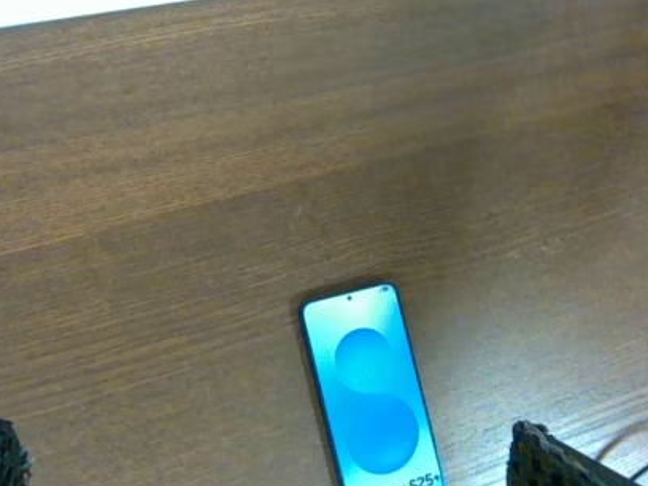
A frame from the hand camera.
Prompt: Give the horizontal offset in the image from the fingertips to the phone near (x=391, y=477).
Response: 3.2 inches right

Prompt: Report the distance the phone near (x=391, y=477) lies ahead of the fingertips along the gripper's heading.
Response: 7.5 inches

